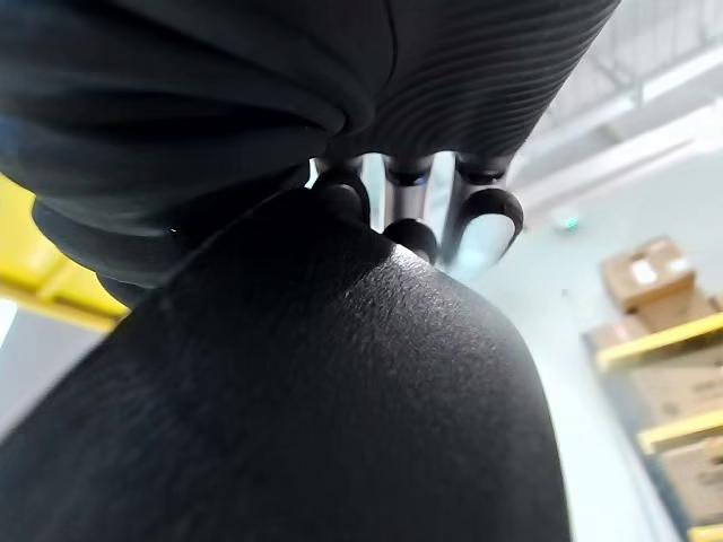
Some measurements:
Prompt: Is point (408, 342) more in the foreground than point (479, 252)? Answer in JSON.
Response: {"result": true}

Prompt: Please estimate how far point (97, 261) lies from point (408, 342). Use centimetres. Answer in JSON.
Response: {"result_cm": 7.3}

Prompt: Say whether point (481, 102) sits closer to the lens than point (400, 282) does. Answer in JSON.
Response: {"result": false}

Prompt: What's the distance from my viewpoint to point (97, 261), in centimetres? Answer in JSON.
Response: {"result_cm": 7.9}

